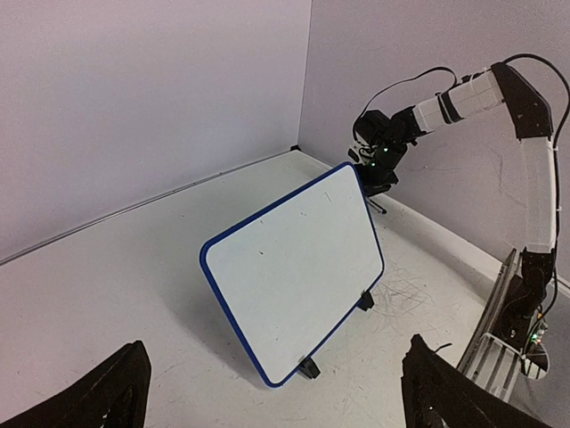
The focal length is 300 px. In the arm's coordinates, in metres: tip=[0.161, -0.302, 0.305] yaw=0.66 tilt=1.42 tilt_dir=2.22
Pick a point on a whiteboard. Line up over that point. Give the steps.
Whiteboard: pixel (291, 269)
Where the gripper would land: below the image
Offset right in the image ≈ 0.033 m
Offset up in the image ≈ 0.219 m
Image right, in the arm's axes = (cos(yaw), sin(yaw)) = (cos(0.66), sin(0.66)) = (0.790, 0.613)
Image up, in the arm's axes = (-sin(yaw), cos(yaw)) = (-0.613, 0.790)
Move = offset right * image right + offset up * image up = 0.033 * (0.790, 0.613) + 0.219 * (-0.613, 0.790) = (-0.108, 0.193) m
Goal = tip + move = (0.161, -0.302) + (-0.108, 0.193) = (0.053, -0.109) m
Distance to move = sqrt((-0.108)^2 + 0.193^2) = 0.221 m
Lined up before moving (within 0.02 m)? 0.221 >= 0.02, so no
